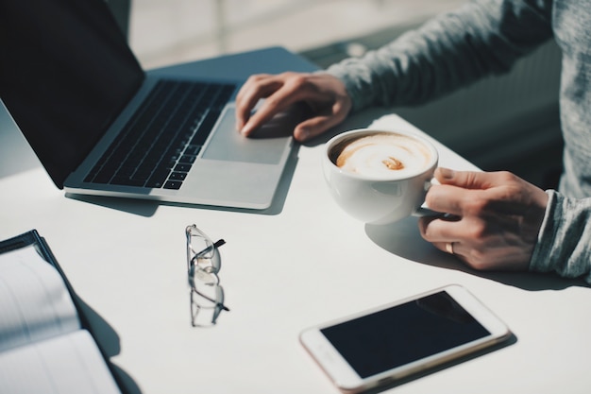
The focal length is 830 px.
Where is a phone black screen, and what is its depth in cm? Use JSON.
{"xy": [404, 333], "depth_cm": 68.1}
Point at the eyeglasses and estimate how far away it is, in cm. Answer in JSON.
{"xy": [204, 278], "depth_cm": 74.7}
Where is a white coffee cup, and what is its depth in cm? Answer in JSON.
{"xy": [379, 173], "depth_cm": 75.6}
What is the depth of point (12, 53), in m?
0.863
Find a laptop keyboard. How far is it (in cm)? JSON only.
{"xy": [163, 135], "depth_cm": 94.4}
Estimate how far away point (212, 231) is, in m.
0.803
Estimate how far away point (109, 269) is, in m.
0.766
